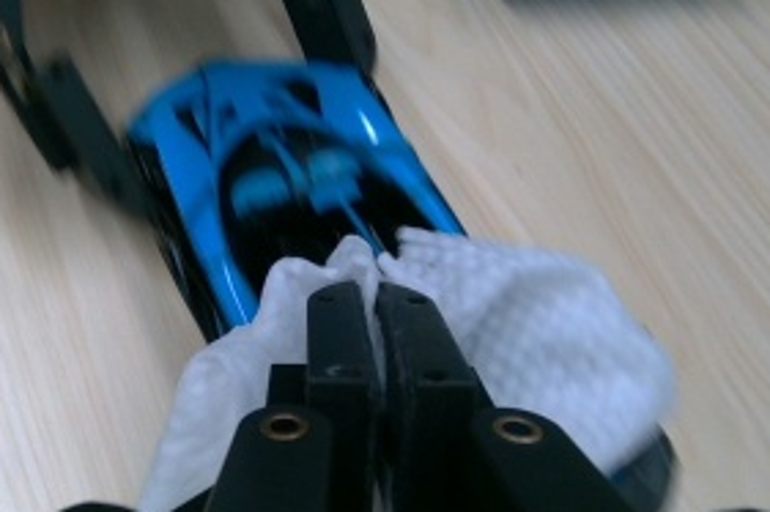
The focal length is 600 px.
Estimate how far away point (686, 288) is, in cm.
17.4
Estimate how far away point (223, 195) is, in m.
0.14
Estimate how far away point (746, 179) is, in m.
0.20
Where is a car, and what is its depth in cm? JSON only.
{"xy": [272, 149], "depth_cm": 14.5}
